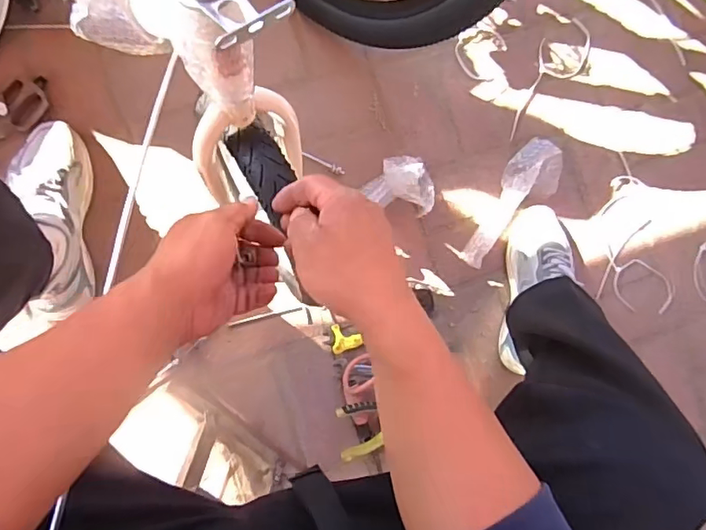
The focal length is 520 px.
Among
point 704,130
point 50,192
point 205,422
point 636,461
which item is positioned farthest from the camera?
point 704,130

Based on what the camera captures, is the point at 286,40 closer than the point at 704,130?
Yes

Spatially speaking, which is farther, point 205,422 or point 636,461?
point 205,422

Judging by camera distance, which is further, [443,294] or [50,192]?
[443,294]

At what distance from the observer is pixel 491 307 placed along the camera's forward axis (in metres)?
0.891

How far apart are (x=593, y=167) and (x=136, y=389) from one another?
0.855 metres

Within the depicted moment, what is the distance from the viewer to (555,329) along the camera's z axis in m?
0.658

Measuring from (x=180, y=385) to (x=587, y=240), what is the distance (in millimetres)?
724

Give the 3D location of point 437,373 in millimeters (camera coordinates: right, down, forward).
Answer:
(58, 74, 365)

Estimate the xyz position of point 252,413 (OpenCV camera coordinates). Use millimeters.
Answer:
(-151, 223, 801)

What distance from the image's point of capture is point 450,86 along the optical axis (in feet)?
2.914

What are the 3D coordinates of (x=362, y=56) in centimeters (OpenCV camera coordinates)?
(1.5, -35.1, 86.6)

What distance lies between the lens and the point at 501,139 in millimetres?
910

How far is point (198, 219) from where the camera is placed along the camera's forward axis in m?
0.385

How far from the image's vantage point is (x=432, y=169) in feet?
2.900

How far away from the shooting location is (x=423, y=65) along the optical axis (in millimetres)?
880

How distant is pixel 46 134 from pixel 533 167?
73.9 centimetres

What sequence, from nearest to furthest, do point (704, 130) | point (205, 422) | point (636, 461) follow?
point (636, 461), point (205, 422), point (704, 130)

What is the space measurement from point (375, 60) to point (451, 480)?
0.705 m

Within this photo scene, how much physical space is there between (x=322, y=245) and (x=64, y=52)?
647 mm

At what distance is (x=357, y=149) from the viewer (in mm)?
865

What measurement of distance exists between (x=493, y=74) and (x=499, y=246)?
304 millimetres

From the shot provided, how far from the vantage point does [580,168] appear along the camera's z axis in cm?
92.6
